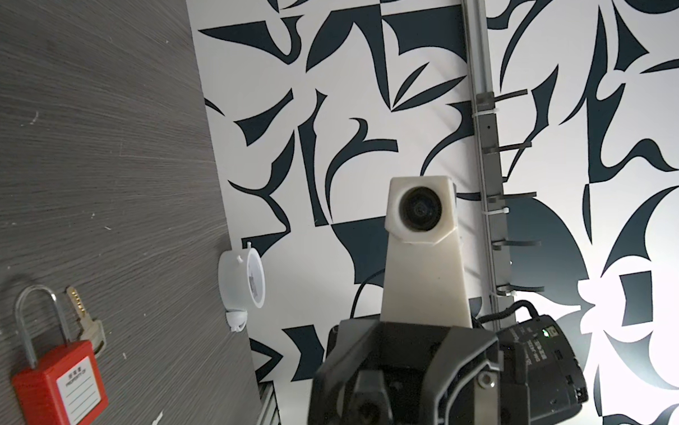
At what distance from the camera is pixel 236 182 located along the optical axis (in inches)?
26.28

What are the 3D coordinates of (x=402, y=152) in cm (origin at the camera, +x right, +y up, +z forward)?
(11.3, 9.5, 65.4)

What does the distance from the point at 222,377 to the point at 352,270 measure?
0.273m

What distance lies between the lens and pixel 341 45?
2.120 ft

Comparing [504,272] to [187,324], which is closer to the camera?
[187,324]

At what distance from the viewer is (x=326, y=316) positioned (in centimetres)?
68.1

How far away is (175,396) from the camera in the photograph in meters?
0.375

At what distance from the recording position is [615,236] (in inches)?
25.51

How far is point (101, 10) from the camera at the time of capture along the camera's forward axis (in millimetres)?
365

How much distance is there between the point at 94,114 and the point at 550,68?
65.6cm

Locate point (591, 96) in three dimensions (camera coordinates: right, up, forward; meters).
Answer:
(0.437, 0.186, 0.633)

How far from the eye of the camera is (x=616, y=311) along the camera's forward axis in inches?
25.89

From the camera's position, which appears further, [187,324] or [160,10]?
[160,10]

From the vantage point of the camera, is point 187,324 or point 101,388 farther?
point 187,324

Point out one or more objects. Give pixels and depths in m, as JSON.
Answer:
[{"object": "loose key", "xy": [87, 321], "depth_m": 0.279}]

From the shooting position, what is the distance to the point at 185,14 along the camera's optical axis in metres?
0.576

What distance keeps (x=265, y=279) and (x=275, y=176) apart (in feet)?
0.567

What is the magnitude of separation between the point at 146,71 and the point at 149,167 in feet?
0.337
